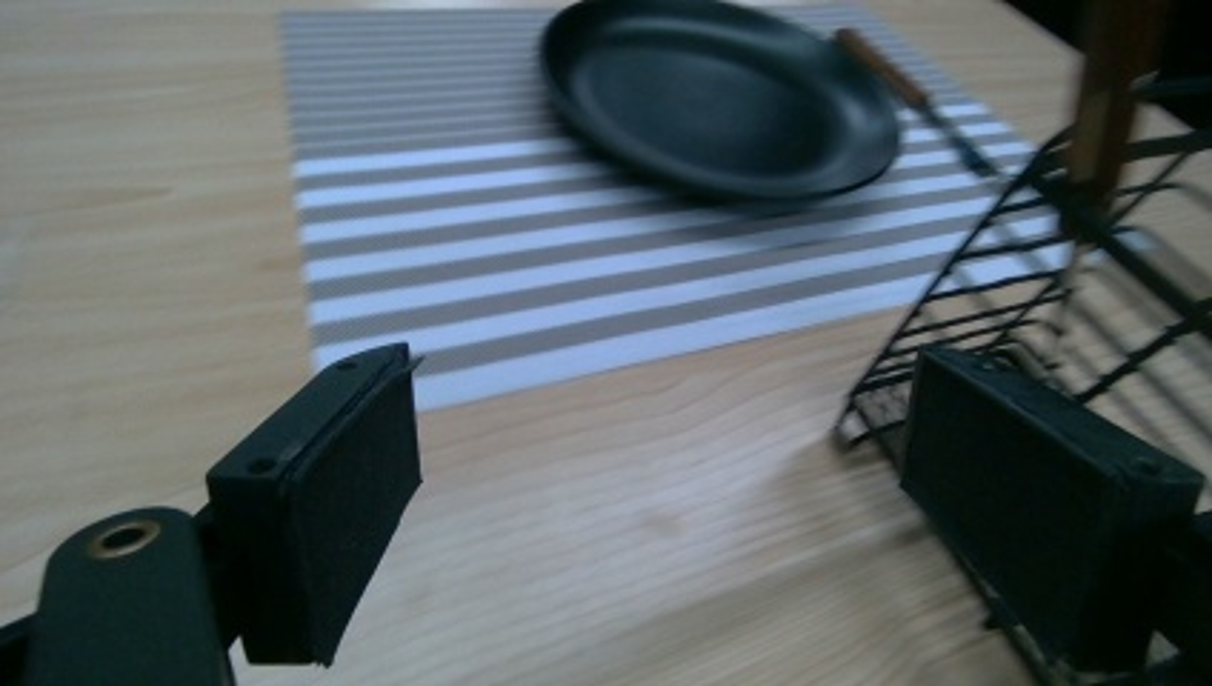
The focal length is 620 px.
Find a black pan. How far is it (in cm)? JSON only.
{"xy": [724, 101], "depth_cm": 37.2}
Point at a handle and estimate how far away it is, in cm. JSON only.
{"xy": [916, 98], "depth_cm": 41.2}
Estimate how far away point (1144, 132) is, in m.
0.455
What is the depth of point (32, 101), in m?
0.288
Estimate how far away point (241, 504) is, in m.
0.063
